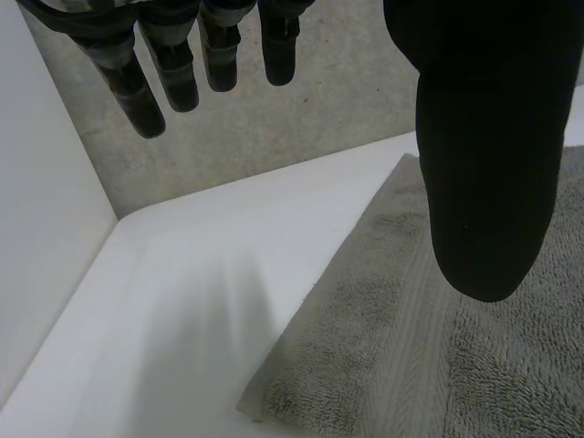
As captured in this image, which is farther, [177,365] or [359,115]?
[359,115]

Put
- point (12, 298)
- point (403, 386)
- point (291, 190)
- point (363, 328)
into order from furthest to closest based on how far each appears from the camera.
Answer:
point (291, 190), point (12, 298), point (363, 328), point (403, 386)

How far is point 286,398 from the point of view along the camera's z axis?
0.650ft

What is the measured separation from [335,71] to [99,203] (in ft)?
1.40

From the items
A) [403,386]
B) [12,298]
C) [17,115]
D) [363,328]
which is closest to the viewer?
[403,386]

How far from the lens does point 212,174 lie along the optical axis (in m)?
0.61

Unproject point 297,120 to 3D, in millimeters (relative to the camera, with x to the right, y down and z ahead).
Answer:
(7, -172, 608)

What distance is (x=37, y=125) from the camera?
423mm

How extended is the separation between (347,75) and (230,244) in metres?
0.37

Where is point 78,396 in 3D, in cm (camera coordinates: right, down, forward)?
(-14.7, 12.0, 24.3)

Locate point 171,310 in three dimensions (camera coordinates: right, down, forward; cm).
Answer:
(-10.5, 7.7, 30.8)

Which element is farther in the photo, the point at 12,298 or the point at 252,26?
the point at 252,26

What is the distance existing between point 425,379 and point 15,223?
36.7cm

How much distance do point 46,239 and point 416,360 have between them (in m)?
0.37

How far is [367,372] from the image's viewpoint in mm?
200

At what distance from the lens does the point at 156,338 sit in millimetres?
279

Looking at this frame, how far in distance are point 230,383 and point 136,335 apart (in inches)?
4.34

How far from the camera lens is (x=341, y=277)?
0.944 feet

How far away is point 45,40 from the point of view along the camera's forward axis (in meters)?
0.49

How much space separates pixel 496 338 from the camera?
195 millimetres

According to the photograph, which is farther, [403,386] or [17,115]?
[17,115]

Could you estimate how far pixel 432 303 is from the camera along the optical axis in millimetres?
234

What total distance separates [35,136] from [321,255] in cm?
36.0
